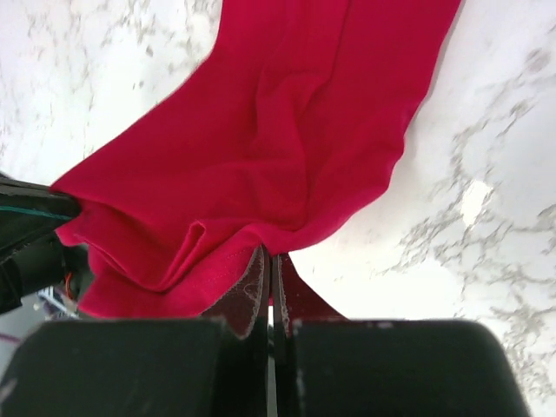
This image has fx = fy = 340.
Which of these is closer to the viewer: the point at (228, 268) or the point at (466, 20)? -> The point at (228, 268) and the point at (466, 20) differ in depth, and the closer of them is the point at (228, 268).
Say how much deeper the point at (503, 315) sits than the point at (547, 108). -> With the point at (547, 108) set to zero depth, the point at (503, 315) sits at 3.5 cm.
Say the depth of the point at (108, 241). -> The camera sees the point at (108, 241) at a depth of 17.6 cm.
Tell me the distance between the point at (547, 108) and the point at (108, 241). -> The distance from the point at (547, 108) to the point at (108, 241) is 27.9 cm.
